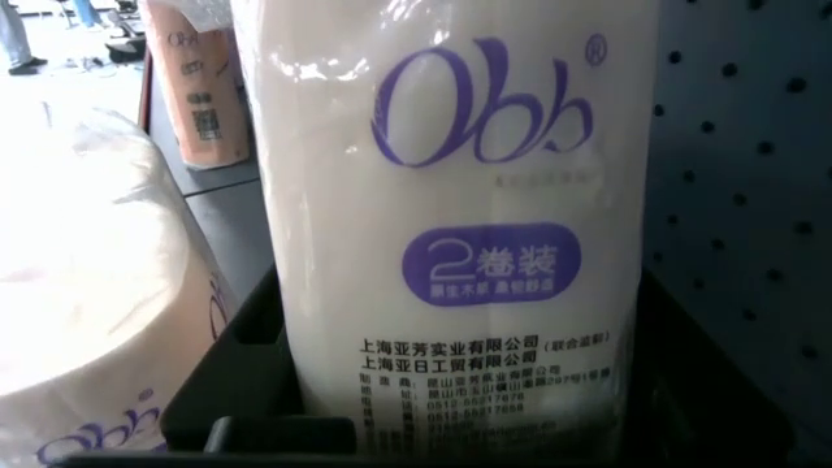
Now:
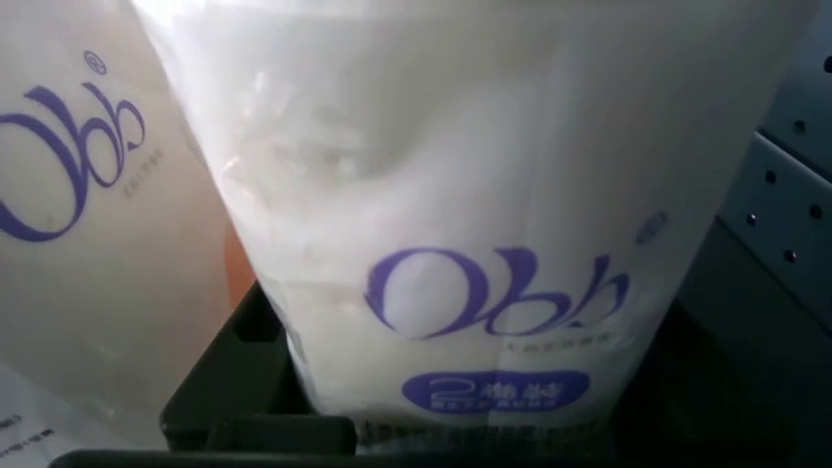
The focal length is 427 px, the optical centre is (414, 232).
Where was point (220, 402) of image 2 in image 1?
on the gripper
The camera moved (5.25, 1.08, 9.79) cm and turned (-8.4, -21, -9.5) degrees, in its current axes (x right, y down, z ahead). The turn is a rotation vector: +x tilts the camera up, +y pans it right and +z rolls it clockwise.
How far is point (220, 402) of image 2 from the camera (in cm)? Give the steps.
In image 1: it moves with the camera, so can't triangulate
Estimated depth ≈ 7.1 cm
